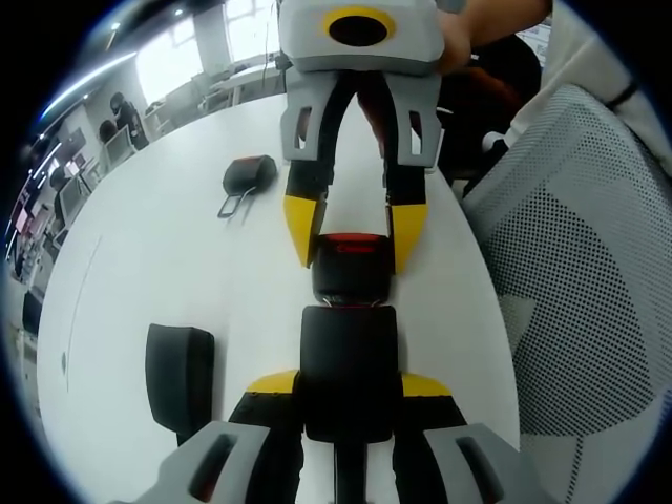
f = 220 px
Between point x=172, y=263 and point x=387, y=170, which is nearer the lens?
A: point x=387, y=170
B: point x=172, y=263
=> A: point x=387, y=170
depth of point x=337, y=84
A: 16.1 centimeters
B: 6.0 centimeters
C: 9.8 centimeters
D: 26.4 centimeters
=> C: 9.8 centimeters
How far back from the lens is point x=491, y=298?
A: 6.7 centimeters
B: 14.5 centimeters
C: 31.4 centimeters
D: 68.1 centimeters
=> B: 14.5 centimeters
